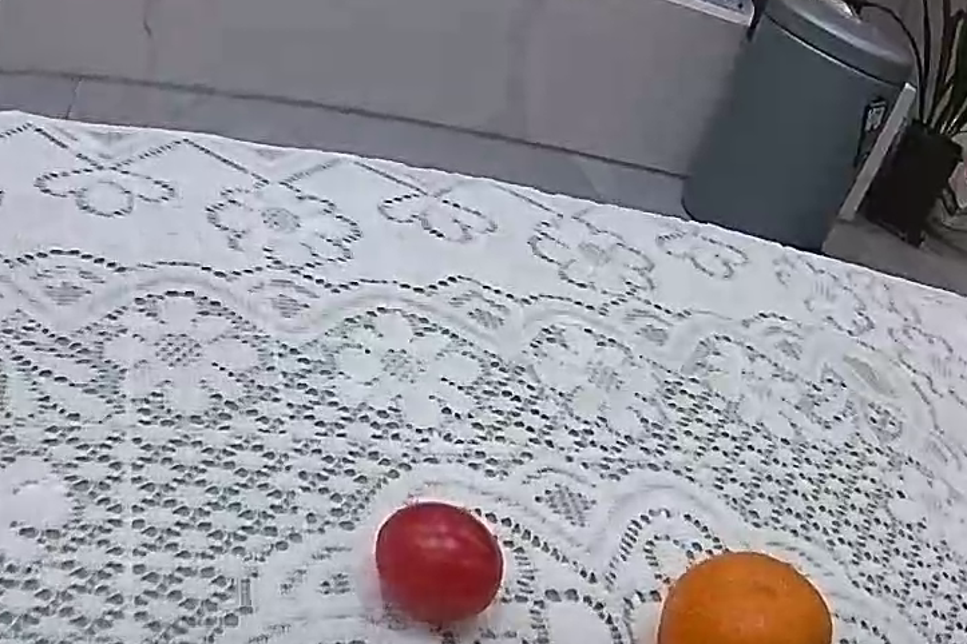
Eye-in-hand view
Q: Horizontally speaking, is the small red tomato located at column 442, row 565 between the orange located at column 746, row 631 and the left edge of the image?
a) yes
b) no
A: a
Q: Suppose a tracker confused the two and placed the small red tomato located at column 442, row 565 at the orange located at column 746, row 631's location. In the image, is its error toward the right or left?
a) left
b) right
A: b
